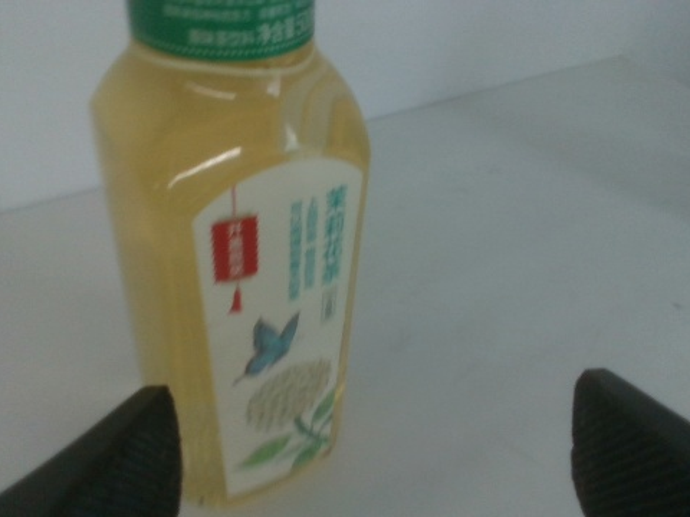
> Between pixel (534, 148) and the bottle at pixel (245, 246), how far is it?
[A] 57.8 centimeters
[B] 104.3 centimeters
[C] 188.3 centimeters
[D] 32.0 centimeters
D
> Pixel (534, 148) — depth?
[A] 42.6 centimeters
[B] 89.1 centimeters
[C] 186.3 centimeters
A
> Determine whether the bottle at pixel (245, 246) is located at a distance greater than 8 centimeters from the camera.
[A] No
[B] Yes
B
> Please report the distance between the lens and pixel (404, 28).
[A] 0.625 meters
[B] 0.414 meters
B
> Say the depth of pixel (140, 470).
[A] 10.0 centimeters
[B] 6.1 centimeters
A
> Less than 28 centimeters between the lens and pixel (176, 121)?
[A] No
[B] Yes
B
